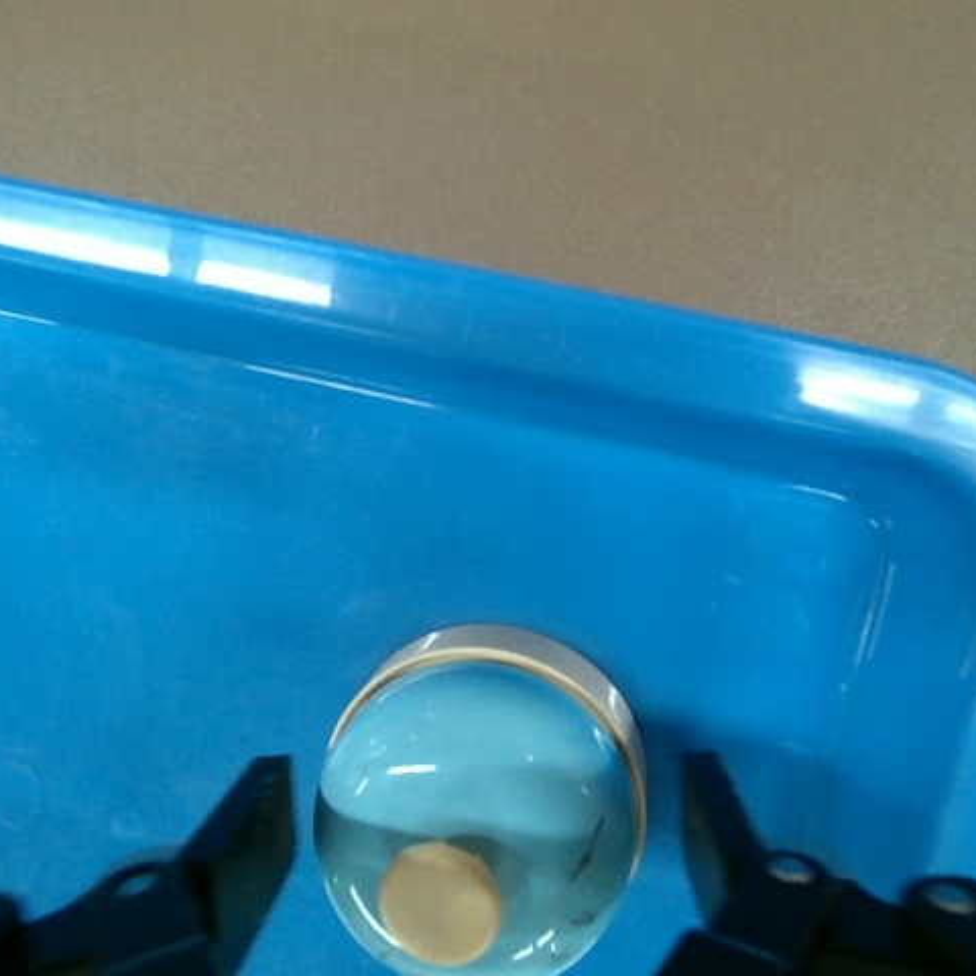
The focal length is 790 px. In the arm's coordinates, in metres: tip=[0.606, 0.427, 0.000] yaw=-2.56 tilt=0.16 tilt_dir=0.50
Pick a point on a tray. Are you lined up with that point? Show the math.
Tray: at (204, 462)
Spot straight below the gripper: (485, 777)
Gap right in the picture ≈ -0.058 m
Gap up in the picture ≈ 0.066 m
Picture right, in the arm's axes = (cos(yaw), sin(yaw)) = (cos(-2.56), sin(-2.56)) = (-0.836, -0.549)
Picture up, in the arm's axes = (-sin(yaw), cos(yaw)) = (0.549, -0.836)
Move = gap right × picture right + gap up × picture up = -0.058 × (-0.836, -0.549) + 0.066 × (0.549, -0.836) = (0.085, -0.023) m
Goal = tip + move = (0.606, 0.427) + (0.085, -0.023) = (0.691, 0.404) m
Distance to move = √(0.085² + (-0.023)²) = 0.088 m
Lined up (within 0.02 m)? 0.088 ≥ 0.02, so no
